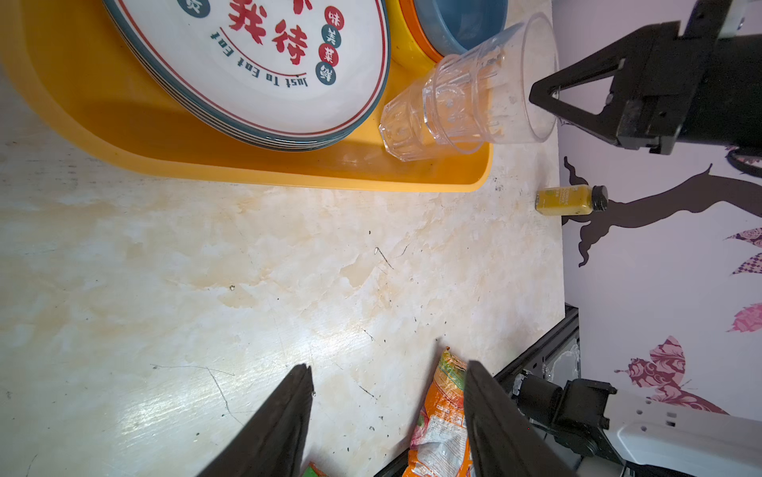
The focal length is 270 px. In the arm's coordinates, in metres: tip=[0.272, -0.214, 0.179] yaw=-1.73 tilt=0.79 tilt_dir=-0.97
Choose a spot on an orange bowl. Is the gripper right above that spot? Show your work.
Orange bowl: at (416, 29)
Where the gripper would land: (263, 298)
Error right in the image ≈ 0.106 m
Error up in the image ≈ 0.225 m
Image right, in the arm's axes = (cos(yaw), sin(yaw)) = (cos(-1.73), sin(-1.73)) = (-0.159, -0.987)
Image up, in the arm's axes = (-sin(yaw), cos(yaw)) = (0.987, -0.159)
Move = error right * image right + error up * image up = 0.106 * (-0.159, -0.987) + 0.225 * (0.987, -0.159) = (0.205, -0.140) m
Goal = tip + move = (0.272, -0.214) + (0.205, -0.140) = (0.477, -0.354) m
Distance to move = sqrt(0.205^2 + (-0.140)^2) = 0.248 m
Lined up (within 0.02 m)? 0.248 >= 0.02, so no
